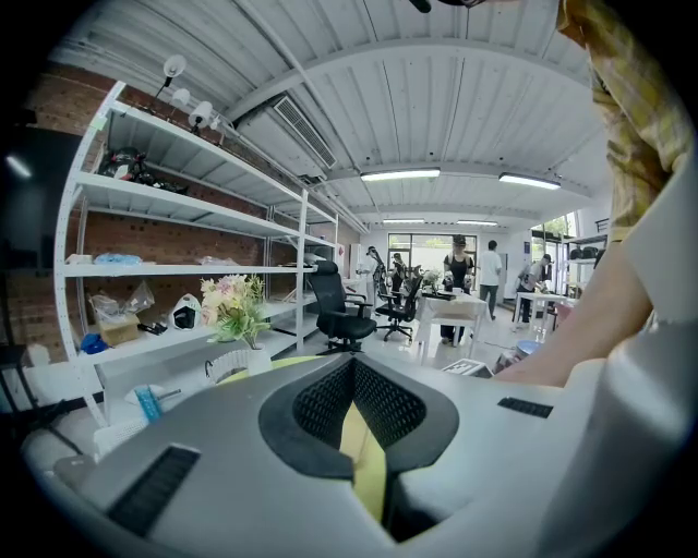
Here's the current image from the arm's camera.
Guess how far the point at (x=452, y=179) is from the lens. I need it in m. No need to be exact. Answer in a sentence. From where the picture was taken, the point at (x=452, y=179) is about 2.9 m away.
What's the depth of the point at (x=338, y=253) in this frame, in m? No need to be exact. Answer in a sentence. The depth of the point at (x=338, y=253) is 3.3 m.
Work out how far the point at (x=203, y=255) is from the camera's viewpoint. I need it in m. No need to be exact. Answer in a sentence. The range from the camera to the point at (x=203, y=255) is 1.4 m.
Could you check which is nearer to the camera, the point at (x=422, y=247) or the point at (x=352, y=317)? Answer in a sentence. Checking the point at (x=422, y=247) against the point at (x=352, y=317), the one with less depth is the point at (x=352, y=317).
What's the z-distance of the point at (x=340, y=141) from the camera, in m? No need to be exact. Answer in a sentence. Along the camera's viewing axis, the point at (x=340, y=141) is 2.0 m out.
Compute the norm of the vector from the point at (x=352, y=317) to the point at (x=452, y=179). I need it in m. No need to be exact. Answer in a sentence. The distance from the point at (x=352, y=317) to the point at (x=452, y=179) is 3.5 m.
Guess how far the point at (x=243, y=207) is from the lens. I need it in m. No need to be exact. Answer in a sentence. The distance between the camera and the point at (x=243, y=207) comes out to 1.8 m.
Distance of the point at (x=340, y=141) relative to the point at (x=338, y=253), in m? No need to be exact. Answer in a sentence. The point at (x=338, y=253) and the point at (x=340, y=141) sit about 2.0 m from each other.
